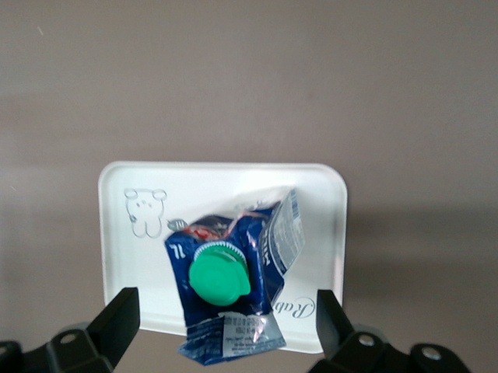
Operator: hand lined up w/ the tray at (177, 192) to within 50mm?
Robot: No.
Operator: teleop check: sideways distance from claw to the round green screw cap? (Unit: mm)
Robot: Should be 8mm to the left.
Operator: Looking down the gripper's axis, how far ahead of the tips is the tray? (Unit: mm)
Robot: 221mm forward.
